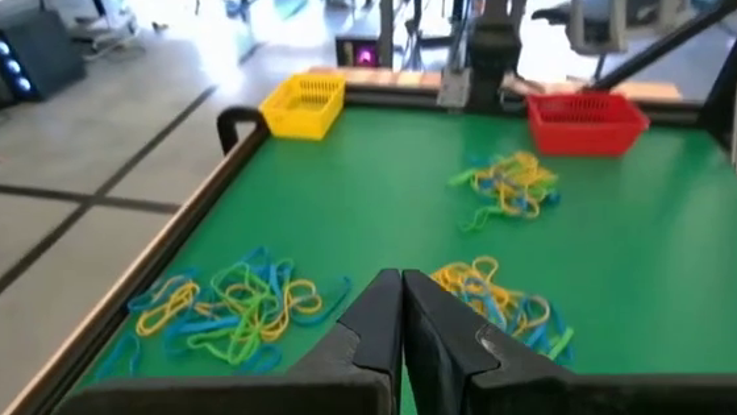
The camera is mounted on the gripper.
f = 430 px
> Which is farther away in this picture, the spot at [99, 186] or the spot at [729, 102]?
The spot at [99, 186].
> Could you check if the spot at [431, 166] is closer to the camera than 4 feet?
Yes.
> how far away is the spot at [228, 83] from the camera in this shot
9.6 feet.
> What is the Euclidean distance between the spot at [54, 66] and the spot at [28, 195]?
4.4 feet.
